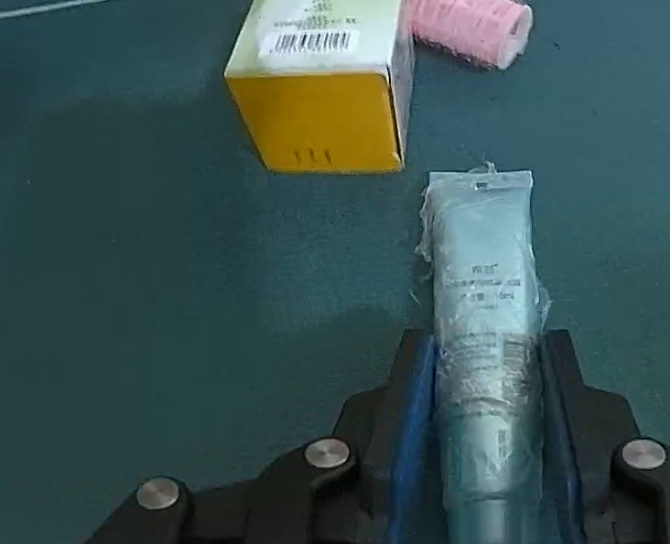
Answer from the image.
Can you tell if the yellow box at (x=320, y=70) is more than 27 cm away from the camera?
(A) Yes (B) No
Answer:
(B)
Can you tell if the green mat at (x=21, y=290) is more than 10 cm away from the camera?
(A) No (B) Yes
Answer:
(B)
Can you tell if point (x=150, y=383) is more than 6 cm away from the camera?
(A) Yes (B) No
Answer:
(A)
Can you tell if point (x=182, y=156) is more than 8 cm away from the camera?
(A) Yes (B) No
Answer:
(A)
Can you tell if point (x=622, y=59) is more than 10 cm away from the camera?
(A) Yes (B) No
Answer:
(A)
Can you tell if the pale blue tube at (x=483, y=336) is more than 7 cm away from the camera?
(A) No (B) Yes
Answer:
(B)
